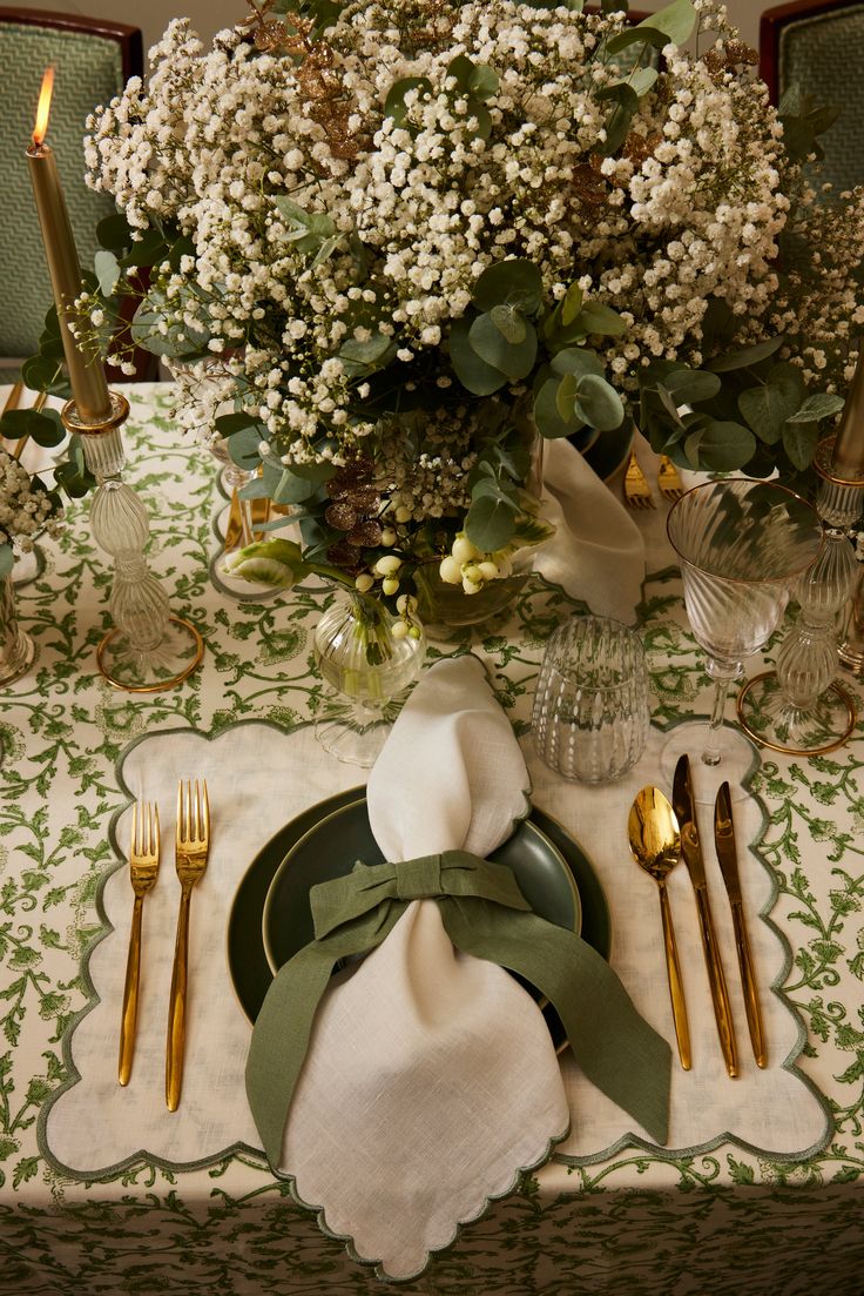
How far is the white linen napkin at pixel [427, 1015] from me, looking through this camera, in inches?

40.6 in.

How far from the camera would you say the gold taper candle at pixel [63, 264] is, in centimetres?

112.7 cm.

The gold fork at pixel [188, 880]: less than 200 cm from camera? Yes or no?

Yes.

